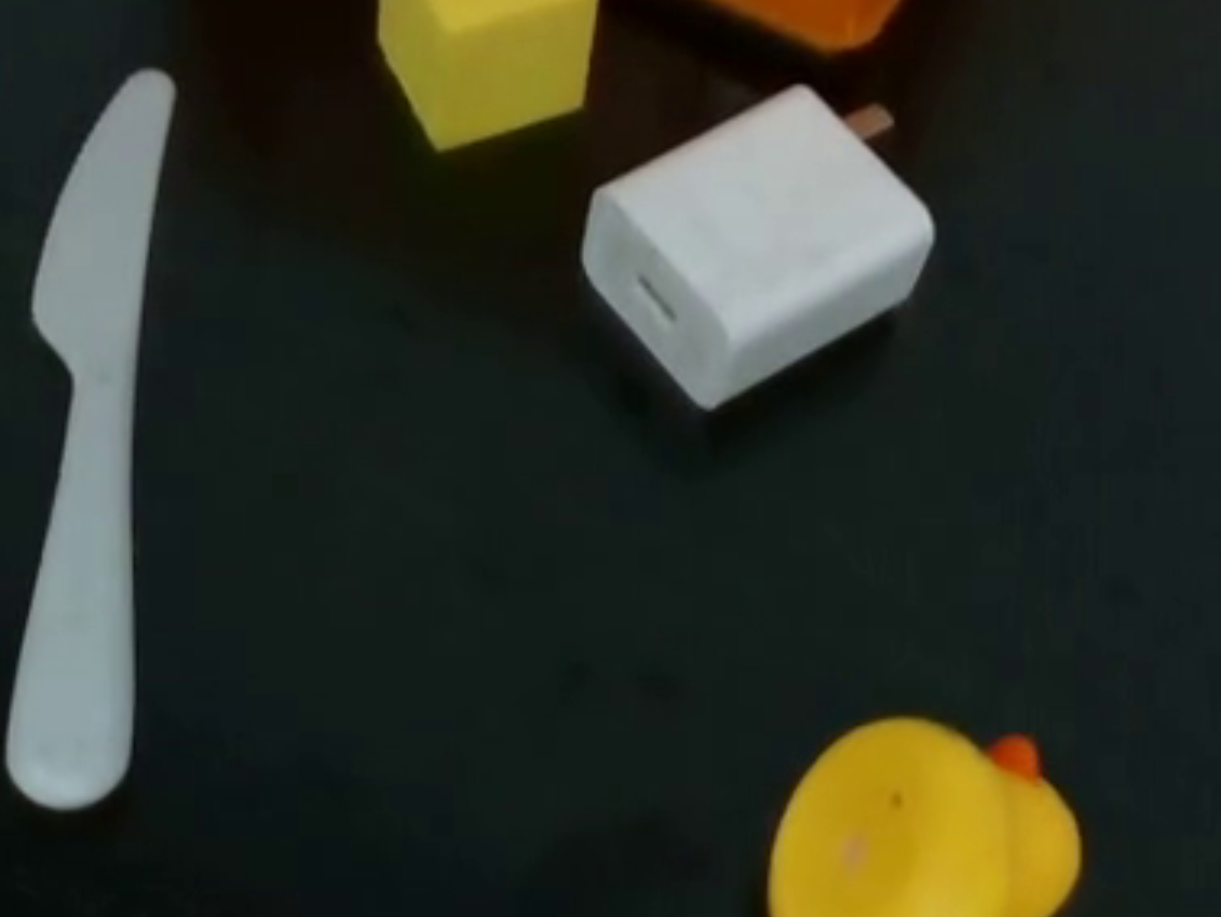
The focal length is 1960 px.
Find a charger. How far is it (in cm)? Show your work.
Position in the image: (765, 238)
Opposite edges: (623, 317), (888, 169)
Apparent span = √((888 − 623)² + (317 − 169)²) = 304 px
Physical span ≈ 6.1 cm
Depth = focal length × physical span / apparent span = 1960 × 6.1 / 304 = 39.3 cm
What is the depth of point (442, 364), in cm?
41.3
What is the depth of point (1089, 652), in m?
0.388
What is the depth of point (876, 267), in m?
0.399
